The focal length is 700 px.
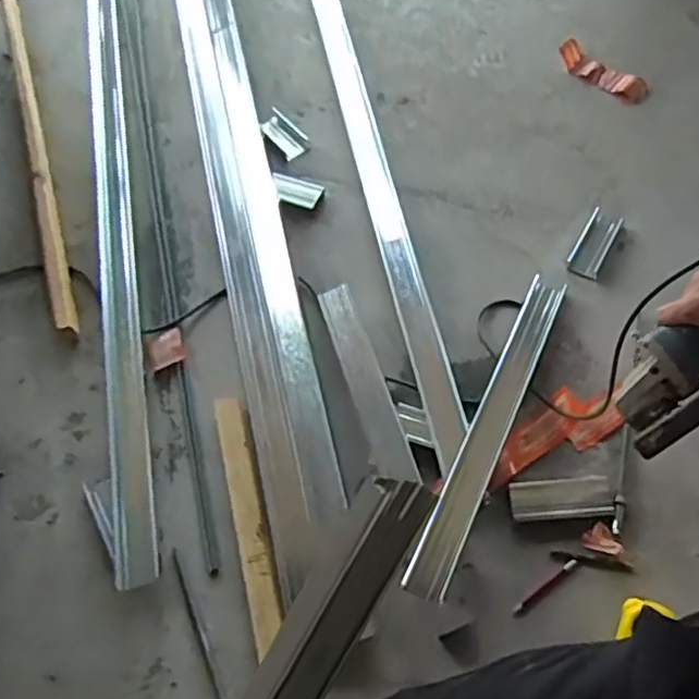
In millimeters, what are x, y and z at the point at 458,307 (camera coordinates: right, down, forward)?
(163, -59, 989)

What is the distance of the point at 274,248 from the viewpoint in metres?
1.059

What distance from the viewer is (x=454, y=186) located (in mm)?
1105

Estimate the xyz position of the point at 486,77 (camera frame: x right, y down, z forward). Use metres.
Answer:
(0.245, -0.471, 1.203)

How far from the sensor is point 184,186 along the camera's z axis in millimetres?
1189

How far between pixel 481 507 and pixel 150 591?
397 mm

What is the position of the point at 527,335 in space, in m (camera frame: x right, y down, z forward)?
(0.255, -0.018, 0.952)

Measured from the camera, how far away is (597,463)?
2.792 feet

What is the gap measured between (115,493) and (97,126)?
0.661m

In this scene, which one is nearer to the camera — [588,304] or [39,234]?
[588,304]

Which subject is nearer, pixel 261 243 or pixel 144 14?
pixel 261 243

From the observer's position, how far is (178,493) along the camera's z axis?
0.912m

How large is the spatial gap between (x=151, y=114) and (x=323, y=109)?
0.960 feet

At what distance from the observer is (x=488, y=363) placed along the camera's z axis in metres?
0.935

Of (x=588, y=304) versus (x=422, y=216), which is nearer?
(x=588, y=304)

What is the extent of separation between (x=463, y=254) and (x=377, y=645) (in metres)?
0.558

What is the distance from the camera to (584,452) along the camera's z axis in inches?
34.05

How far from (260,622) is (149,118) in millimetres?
872

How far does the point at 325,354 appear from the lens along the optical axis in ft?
3.134

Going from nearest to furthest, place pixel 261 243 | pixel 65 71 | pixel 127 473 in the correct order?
pixel 127 473 → pixel 261 243 → pixel 65 71

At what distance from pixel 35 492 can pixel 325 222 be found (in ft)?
1.748

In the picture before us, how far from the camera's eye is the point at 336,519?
83.9cm

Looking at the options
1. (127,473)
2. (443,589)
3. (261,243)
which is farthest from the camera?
(261,243)
